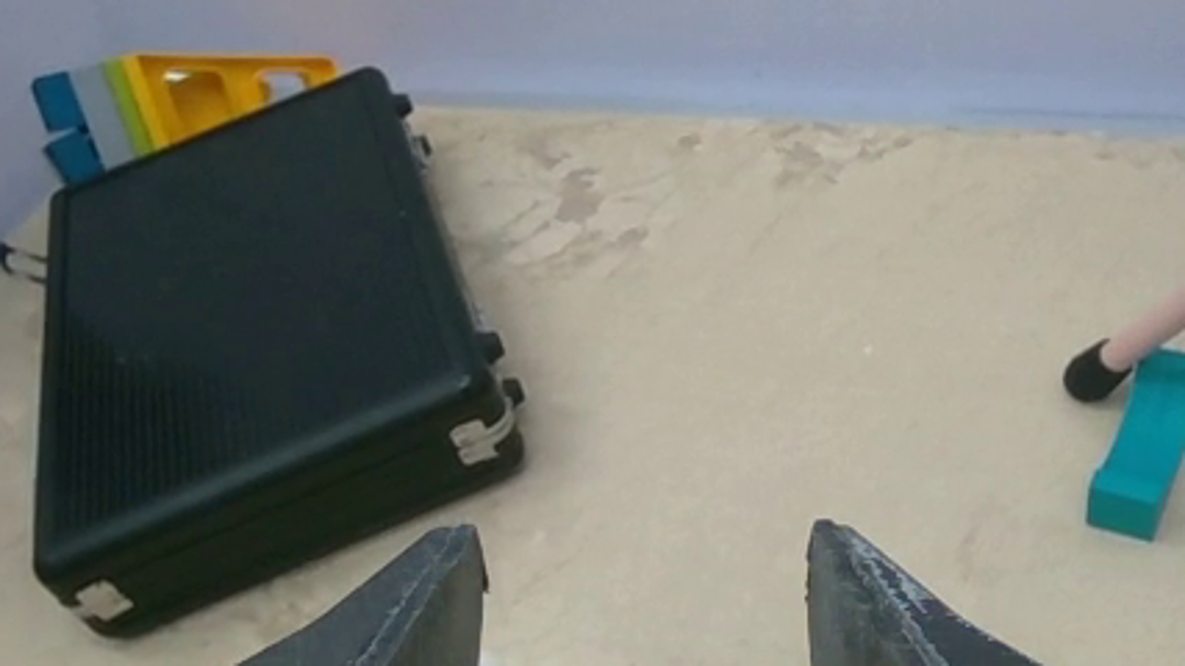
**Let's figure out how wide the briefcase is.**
Approximately 8.1 inches.

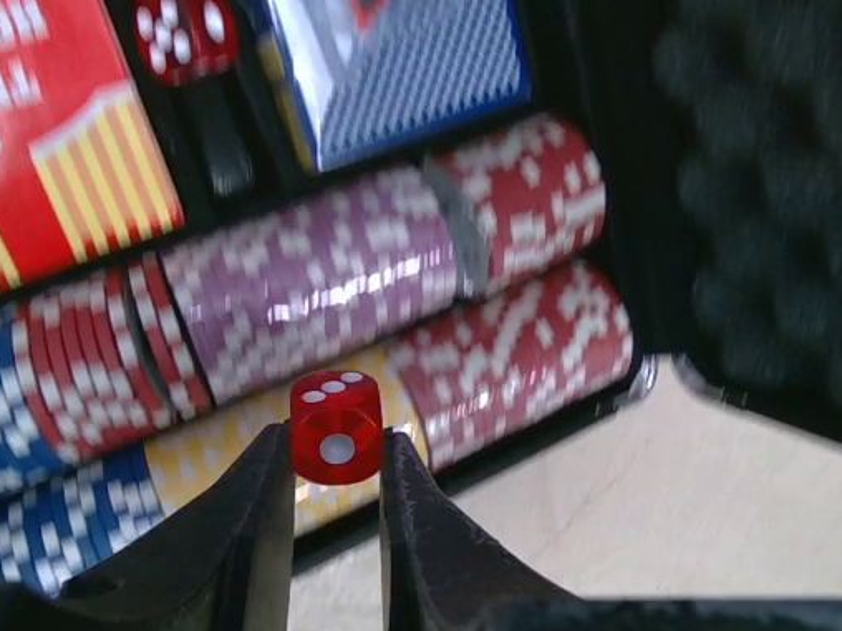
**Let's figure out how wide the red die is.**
Approximately 0.7 inches.

